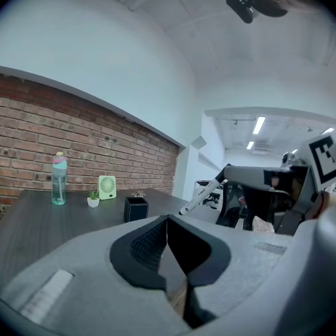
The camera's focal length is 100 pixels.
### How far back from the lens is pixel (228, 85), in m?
That's 1.282 m.

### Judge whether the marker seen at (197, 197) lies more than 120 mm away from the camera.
yes

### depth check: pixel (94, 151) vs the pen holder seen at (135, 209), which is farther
Pixel (94, 151) is farther.

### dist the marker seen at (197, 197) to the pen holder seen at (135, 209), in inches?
That's roughly 12.4 in.

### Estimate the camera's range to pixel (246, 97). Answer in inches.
I'd estimate 44.1 in.

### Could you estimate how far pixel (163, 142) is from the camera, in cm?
Its depth is about 131.1 cm.

